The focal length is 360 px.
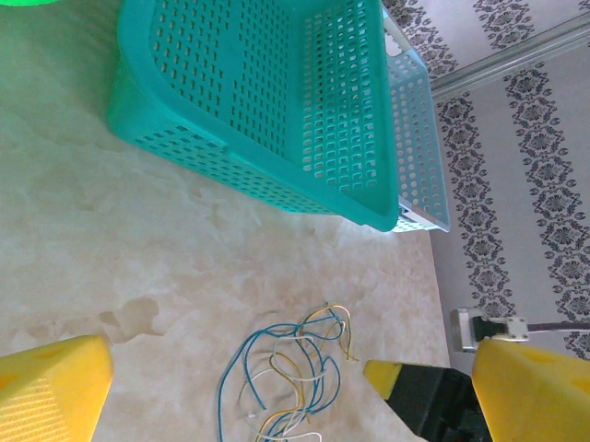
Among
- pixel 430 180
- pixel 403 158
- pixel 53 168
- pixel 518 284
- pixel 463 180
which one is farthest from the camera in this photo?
pixel 463 180

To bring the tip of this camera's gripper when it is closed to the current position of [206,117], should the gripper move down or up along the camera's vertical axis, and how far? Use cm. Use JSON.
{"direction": "up", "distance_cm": 8.6}

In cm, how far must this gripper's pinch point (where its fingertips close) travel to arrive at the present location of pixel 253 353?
22.6

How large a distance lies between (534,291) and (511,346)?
68.8cm

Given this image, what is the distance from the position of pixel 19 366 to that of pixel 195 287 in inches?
7.99

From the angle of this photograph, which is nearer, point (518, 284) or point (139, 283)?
point (139, 283)

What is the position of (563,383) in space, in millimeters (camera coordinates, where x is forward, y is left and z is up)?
(68, -52, -30)

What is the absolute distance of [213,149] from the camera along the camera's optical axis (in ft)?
0.734

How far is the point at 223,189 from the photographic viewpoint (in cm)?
31.7

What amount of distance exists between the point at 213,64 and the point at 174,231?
0.541ft

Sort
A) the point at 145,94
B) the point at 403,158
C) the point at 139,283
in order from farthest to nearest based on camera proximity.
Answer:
the point at 403,158 → the point at 139,283 → the point at 145,94

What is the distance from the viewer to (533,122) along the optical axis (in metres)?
0.680

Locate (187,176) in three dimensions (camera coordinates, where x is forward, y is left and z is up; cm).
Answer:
(29.0, 8.1, 3.8)

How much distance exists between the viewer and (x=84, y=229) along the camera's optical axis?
222mm

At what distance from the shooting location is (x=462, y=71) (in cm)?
74.9

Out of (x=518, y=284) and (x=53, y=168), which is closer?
(x=53, y=168)

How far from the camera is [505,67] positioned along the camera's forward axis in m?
0.708

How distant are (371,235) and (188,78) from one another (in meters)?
0.321

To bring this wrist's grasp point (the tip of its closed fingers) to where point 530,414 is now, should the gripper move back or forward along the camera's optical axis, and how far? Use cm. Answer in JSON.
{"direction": "back", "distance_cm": 2.0}

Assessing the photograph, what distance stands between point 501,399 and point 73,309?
215 millimetres

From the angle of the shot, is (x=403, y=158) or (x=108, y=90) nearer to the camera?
(x=108, y=90)

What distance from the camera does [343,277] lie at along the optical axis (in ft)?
1.426

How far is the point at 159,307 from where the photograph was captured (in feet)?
0.818

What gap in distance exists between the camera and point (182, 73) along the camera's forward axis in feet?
0.988

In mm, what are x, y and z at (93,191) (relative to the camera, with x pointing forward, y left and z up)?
(231, 125, 21)

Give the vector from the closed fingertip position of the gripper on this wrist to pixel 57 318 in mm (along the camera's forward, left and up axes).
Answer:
(108, 131, -19)

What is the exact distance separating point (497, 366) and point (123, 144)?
0.828 feet
